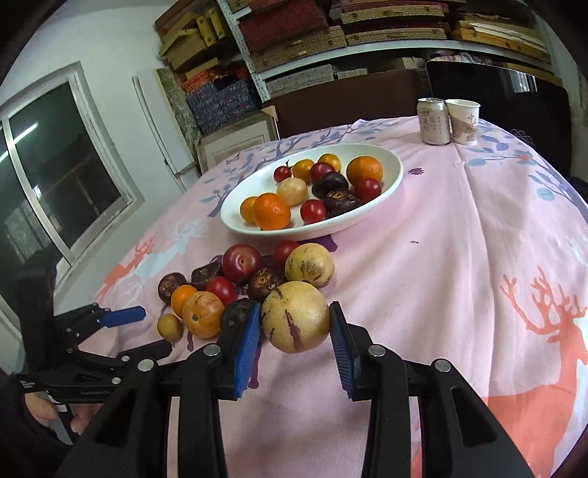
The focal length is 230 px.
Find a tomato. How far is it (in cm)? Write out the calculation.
Location: (313, 211)
Edges: (300, 215), (325, 207)
Apparent size = sqrt((325 - 300)**2 + (215 - 207)**2) = 26 px
Real size ~ 2.7 cm
Distance from the camera = focal length * real size / apparent size = 230 * 2.7 / 26 = 23.9 cm
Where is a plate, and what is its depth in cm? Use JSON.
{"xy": [260, 183], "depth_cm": 37.7}
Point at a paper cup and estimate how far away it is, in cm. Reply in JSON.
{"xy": [464, 113], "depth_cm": 26.4}
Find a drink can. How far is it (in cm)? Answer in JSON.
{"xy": [431, 110], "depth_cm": 29.9}
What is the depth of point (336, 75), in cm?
94.9
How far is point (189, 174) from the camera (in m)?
1.443
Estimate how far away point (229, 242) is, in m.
0.306
